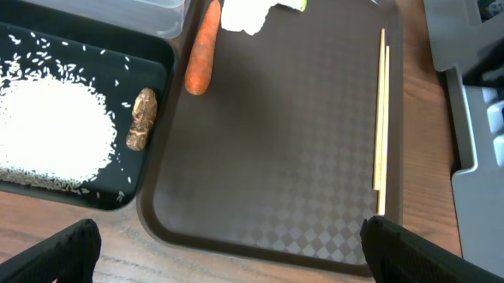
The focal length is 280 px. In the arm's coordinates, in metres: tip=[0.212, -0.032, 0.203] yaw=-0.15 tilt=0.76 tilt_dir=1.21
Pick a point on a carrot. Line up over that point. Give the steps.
Carrot: pixel (200, 65)
Spot straight below the gripper: (190, 220)
Gap right in the image ~ 0.002 m
Gap up in the image ~ 0.178 m
Image right, in the arm's axes = (cos(yaw), sin(yaw)) = (cos(-0.15), sin(-0.15)) = (0.989, -0.149)
Image up, in the arm's axes = (-sin(yaw), cos(yaw)) = (0.149, 0.989)
Move = gap right * image right + gap up * image up = 0.002 * (0.989, -0.149) + 0.178 * (0.149, 0.989) = (0.028, 0.176) m
Target = tip + move = (0.212, -0.032) + (0.028, 0.176) = (0.240, 0.144) m
Distance to move = sqrt(0.028**2 + 0.176**2) = 0.178 m
Already lined up (within 0.02 m)? 0.178 >= 0.02, so no
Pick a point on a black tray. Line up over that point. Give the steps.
Black tray: pixel (257, 192)
Spot straight below the gripper: (190, 220)
Gap right in the image ~ 0.074 m
Gap up in the image ~ 0.030 m
Image right, in the arm's axes = (cos(yaw), sin(yaw)) = (cos(-0.15), sin(-0.15)) = (0.989, -0.149)
Image up, in the arm's axes = (-sin(yaw), cos(yaw)) = (0.149, 0.989)
Move = gap right * image right + gap up * image up = 0.074 * (0.989, -0.149) + 0.030 * (0.149, 0.989) = (0.078, 0.019) m
Target = tip + move = (0.212, -0.032) + (0.078, 0.019) = (0.290, -0.013) m
Distance to move = sqrt(0.078**2 + 0.019**2) = 0.080 m
Already lined up (within 0.02 m)? 0.080 >= 0.02, so no
